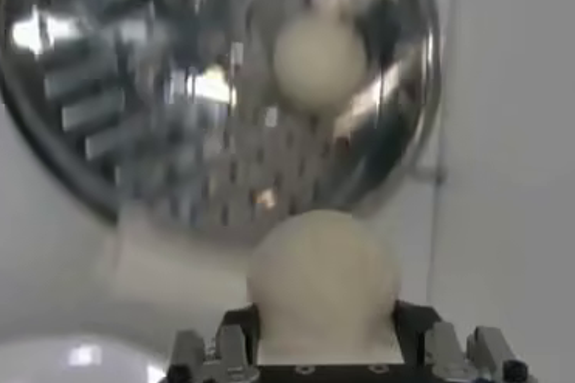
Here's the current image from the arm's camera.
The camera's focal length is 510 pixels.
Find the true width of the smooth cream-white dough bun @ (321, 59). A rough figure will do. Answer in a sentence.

The span of the smooth cream-white dough bun @ (321, 59) from edge to edge is 0.07 m.

